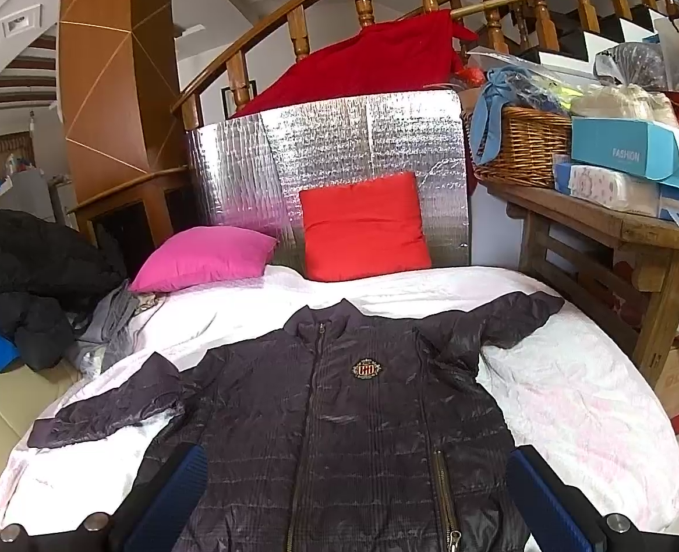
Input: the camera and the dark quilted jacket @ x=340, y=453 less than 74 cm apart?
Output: Yes
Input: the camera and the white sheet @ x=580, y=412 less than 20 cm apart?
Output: No
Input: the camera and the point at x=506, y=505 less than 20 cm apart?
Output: No
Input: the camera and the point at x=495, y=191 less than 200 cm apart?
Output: Yes
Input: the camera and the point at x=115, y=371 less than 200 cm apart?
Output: Yes
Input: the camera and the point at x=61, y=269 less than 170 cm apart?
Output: Yes
